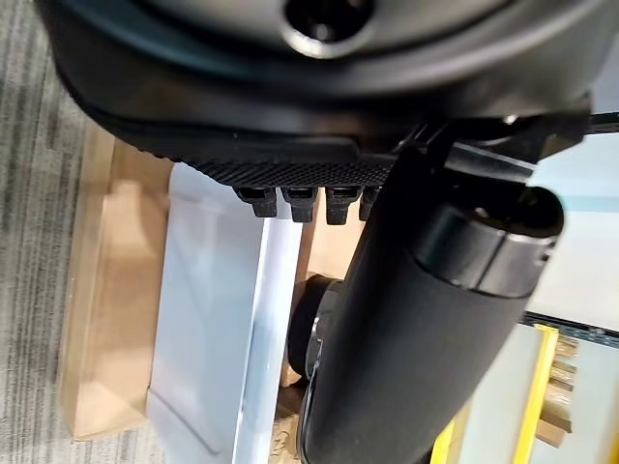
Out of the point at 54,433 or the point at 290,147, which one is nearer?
the point at 290,147

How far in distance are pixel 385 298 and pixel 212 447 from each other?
1.163ft

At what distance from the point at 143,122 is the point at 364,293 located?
60 mm

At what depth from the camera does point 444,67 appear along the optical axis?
0.153 ft

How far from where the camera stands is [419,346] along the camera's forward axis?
0.07m

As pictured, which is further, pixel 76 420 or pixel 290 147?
pixel 76 420

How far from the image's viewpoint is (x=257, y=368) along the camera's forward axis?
0.27m

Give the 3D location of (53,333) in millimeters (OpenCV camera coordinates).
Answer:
(-492, 159, 535)

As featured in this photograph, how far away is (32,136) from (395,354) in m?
0.66

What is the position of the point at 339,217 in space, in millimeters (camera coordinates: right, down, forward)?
(10, -17, 183)

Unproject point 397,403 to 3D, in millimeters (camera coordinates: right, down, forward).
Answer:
(18, 39, 72)

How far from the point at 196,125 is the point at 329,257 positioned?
1.182ft

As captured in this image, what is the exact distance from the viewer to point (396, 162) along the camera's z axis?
0.07 meters

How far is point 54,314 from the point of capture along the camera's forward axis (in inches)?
20.90

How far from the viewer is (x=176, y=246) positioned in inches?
17.03

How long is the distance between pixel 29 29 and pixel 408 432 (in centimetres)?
71.2

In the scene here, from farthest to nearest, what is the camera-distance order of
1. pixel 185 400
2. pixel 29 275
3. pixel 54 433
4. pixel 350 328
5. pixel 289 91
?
pixel 54 433 → pixel 29 275 → pixel 185 400 → pixel 350 328 → pixel 289 91

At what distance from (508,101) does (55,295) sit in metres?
0.71

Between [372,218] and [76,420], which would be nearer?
[372,218]

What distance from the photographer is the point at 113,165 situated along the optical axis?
1.353 ft

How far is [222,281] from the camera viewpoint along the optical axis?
330 mm

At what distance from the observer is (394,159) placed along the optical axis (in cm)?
7.1

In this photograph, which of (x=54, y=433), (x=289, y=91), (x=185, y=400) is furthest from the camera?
(x=54, y=433)
